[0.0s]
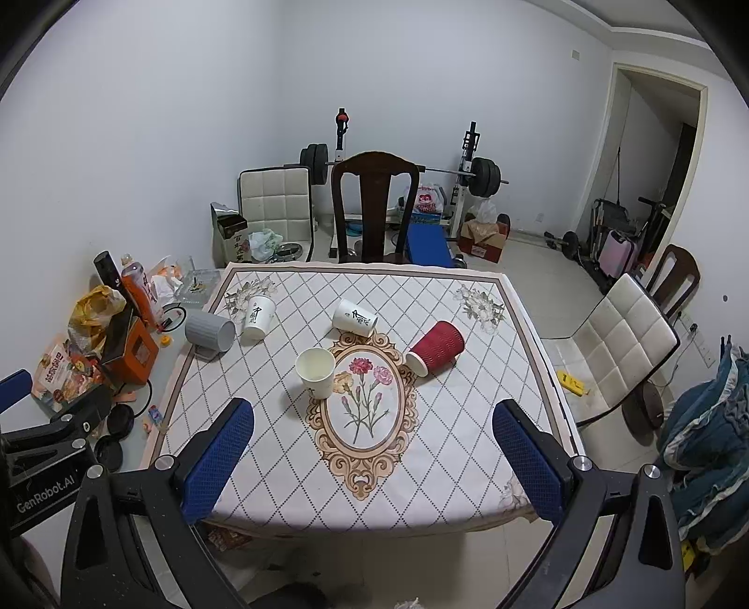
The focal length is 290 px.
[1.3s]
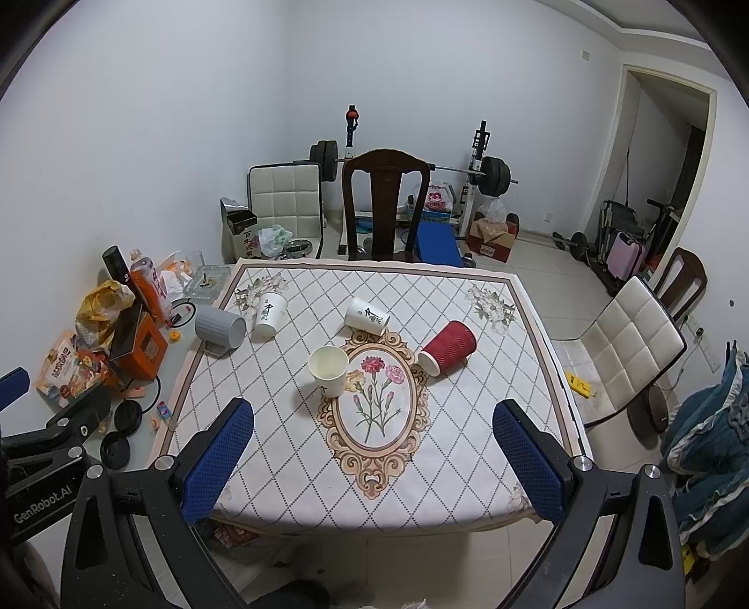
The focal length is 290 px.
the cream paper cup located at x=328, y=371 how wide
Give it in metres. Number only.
0.071

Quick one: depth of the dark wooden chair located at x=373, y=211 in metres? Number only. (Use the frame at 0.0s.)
1.371

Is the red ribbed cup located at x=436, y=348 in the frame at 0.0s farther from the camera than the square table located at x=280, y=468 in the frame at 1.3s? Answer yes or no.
yes

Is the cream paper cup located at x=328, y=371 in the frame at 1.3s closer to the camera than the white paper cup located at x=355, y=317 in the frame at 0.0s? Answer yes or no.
yes

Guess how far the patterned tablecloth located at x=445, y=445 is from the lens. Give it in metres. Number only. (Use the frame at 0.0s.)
0.499

